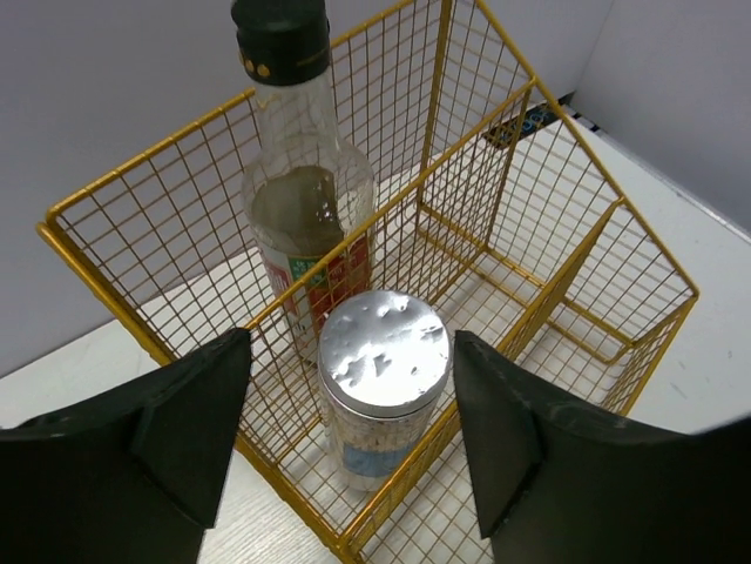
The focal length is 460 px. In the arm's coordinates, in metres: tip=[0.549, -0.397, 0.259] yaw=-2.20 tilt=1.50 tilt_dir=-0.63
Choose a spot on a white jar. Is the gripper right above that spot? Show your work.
White jar: at (384, 346)
Going straight down, the gripper lands at: (352, 391)
Offset right in the image ≈ 0.012 m
Offset up in the image ≈ 0.020 m
Image right, in the arm's axes = (cos(yaw), sin(yaw)) = (cos(-2.20), sin(-2.20)) = (-0.589, -0.808)
Image up, in the arm's axes = (-sin(yaw), cos(yaw)) = (0.808, -0.589)
Move = offset right × image right + offset up × image up = 0.012 × (-0.589, -0.808) + 0.020 × (0.808, -0.589) = (0.009, -0.021) m
Goal = tip + move = (0.549, -0.397) + (0.009, -0.021) = (0.558, -0.418) m
Length of the move = √(0.009² + (-0.021)²) = 0.023 m
Lined up (within 0.02 m)? 0.023 ≥ 0.02, so no
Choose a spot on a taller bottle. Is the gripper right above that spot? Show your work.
Taller bottle: at (309, 181)
Going straight down, the gripper lands at: (352, 391)
Offset right in the image ≈ -0.021 m
Offset up in the image ≈ 0.081 m
Image right, in the arm's axes = (cos(yaw), sin(yaw)) = (cos(-2.20), sin(-2.20)) = (-0.589, -0.808)
Image up, in the arm's axes = (-sin(yaw), cos(yaw)) = (0.808, -0.589)
Move = offset right × image right + offset up × image up = -0.021 × (-0.589, -0.808) + 0.081 × (0.808, -0.589) = (0.078, -0.031) m
Goal = tip + move = (0.549, -0.397) + (0.078, -0.031) = (0.627, -0.428) m
Length of the move = √(0.078² + (-0.031)²) = 0.084 m
Lined up (within 0.02 m)? 0.084 ≥ 0.02, so no
